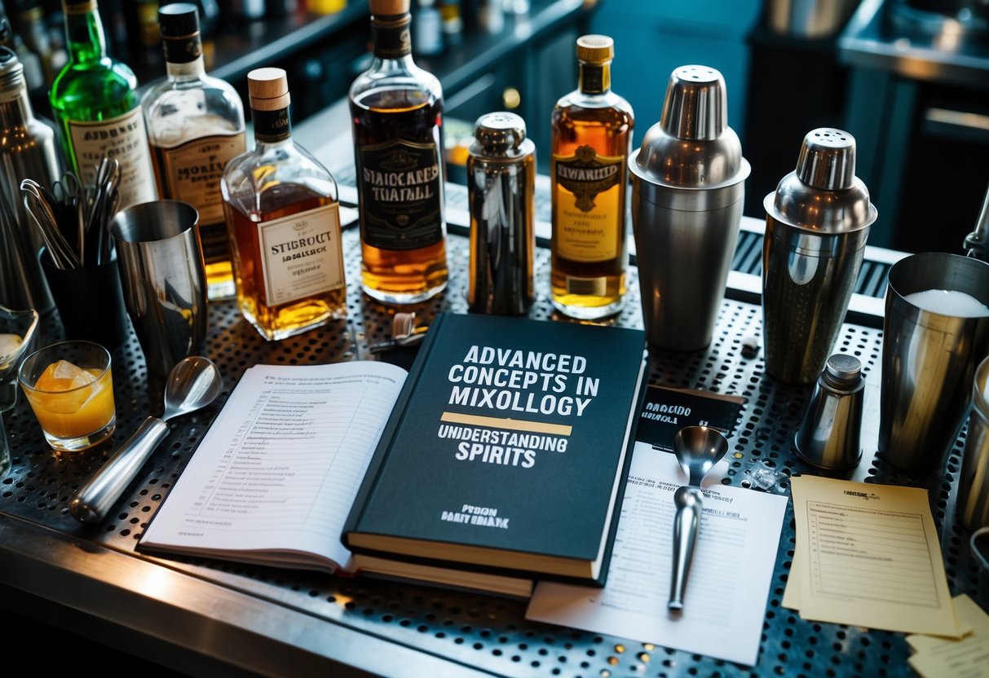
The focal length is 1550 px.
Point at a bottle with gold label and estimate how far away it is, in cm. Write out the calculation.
Position in the image: (589, 190)
Edge pixels: (585, 319), (593, 36)
Span in pixels = sqrt((593 - 585)^2 + (319 - 36)^2) = 283 px
Real span ≈ 25.0 cm
Depth = focal length * real span / span in pixels = 1550 * 25.0 / 283 = 136.9 cm
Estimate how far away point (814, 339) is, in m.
1.326
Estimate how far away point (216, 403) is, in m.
1.354
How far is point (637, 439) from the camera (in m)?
1.293
